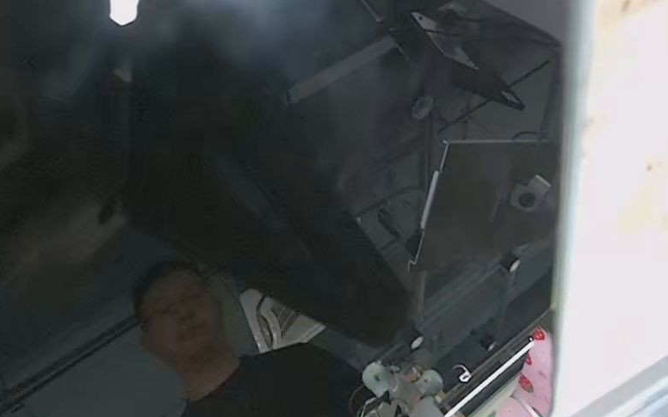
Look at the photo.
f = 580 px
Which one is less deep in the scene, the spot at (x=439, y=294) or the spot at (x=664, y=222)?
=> The spot at (x=439, y=294).
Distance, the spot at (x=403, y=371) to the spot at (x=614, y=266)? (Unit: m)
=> Approx. 0.057 m.
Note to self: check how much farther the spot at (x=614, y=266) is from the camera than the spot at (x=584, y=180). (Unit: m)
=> Approx. 0.028 m.
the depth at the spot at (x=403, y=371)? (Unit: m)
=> Approx. 0.102 m.
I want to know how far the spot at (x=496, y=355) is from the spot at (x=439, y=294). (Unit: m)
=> Approx. 0.029 m.
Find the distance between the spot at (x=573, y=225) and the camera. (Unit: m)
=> Approx. 0.107 m.
